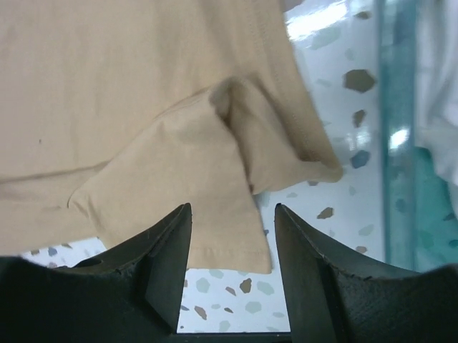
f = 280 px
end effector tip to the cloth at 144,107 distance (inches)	5.9
